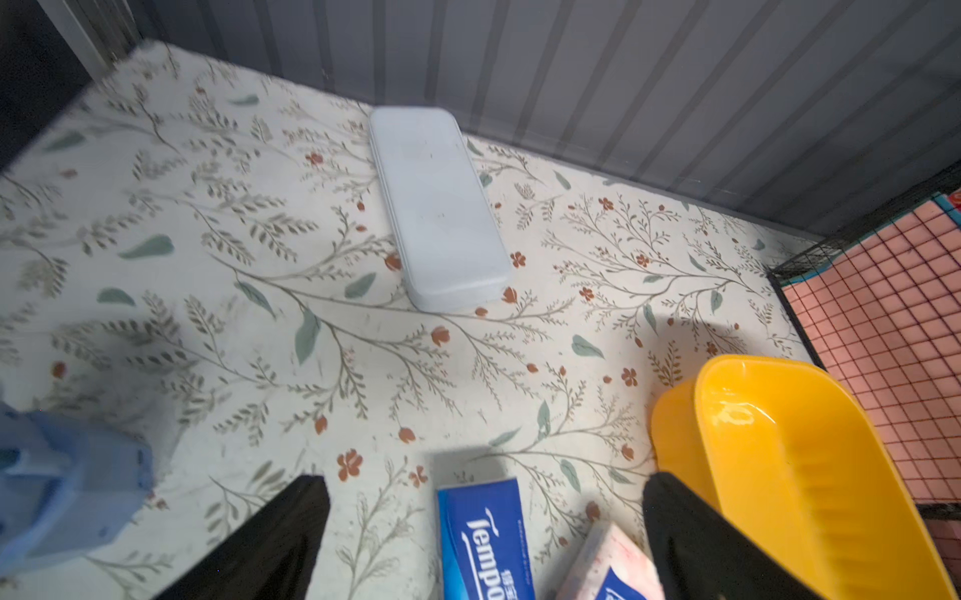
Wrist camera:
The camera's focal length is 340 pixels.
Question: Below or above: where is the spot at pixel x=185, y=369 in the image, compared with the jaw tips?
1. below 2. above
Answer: 2

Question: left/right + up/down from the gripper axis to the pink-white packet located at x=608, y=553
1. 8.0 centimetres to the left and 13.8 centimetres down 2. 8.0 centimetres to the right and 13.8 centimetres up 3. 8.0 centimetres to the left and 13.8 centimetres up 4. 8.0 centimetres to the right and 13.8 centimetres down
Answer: 4

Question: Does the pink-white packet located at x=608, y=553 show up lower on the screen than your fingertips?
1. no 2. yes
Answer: 2

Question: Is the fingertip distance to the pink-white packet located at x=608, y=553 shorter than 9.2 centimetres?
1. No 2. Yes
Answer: 1

